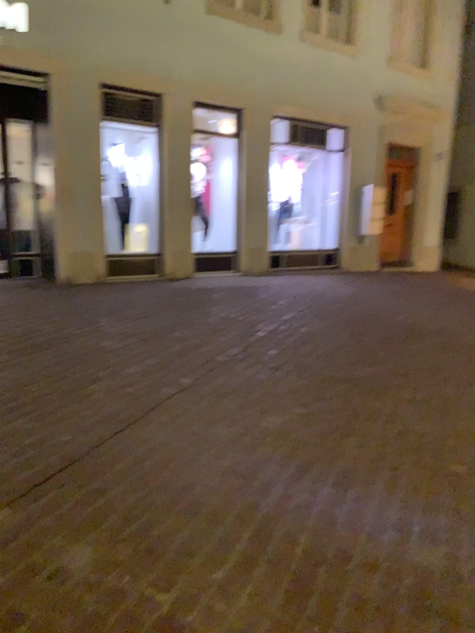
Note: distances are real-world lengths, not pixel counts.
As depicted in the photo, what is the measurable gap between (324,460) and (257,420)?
0.53 m

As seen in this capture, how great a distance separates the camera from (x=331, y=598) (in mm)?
1900

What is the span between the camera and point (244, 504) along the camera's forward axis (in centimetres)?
240

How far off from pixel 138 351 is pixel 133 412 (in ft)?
3.62

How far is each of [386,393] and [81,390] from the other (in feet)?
7.18

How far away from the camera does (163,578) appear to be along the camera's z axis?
188cm

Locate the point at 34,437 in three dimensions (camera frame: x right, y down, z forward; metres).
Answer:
(-1.04, 0.66, 2.73)

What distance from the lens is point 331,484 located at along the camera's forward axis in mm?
2658

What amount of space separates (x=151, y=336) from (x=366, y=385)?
1853 mm

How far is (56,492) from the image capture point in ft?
7.58

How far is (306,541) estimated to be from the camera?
2184mm

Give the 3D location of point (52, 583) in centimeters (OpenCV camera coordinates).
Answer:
(-63, 93, 179)

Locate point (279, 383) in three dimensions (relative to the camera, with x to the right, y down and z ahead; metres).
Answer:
(0.32, 0.55, 3.92)

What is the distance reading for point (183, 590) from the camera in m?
1.83

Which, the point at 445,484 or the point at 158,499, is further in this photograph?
the point at 445,484

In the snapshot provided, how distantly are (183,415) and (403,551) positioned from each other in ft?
4.80

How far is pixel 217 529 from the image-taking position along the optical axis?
7.19 ft

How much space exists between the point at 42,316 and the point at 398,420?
316cm

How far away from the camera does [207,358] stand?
4.23 meters
